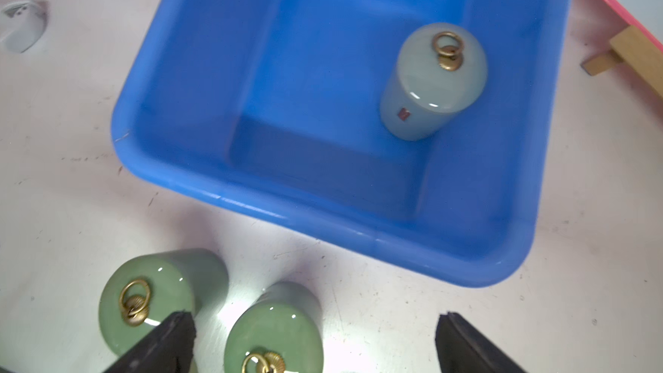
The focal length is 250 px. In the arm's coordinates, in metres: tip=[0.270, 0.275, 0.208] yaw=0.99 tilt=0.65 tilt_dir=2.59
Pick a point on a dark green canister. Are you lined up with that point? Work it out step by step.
Dark green canister: pixel (274, 350)
Where the gripper would land if lowered straight down: (326, 266)
Error right in the picture ≈ -0.039 m
Error up in the picture ≈ -0.050 m
Picture right, in the arm's axes = (cos(yaw), sin(yaw)) = (cos(0.99), sin(0.99)) = (0.549, 0.836)
Picture up, in the arm's axes = (-sin(yaw), cos(yaw)) = (-0.836, 0.549)
Move = error right × picture right + error up × picture up = -0.039 × (0.549, 0.836) + (-0.050) × (-0.836, 0.549) = (0.020, -0.060) m
New position = tip + move = (0.270, 0.275) + (0.020, -0.060) = (0.290, 0.215) m
Length of the move = √(0.020² + (-0.060)²) = 0.063 m
Lined up (within 0.02 m)? 0.063 ≥ 0.02, so no
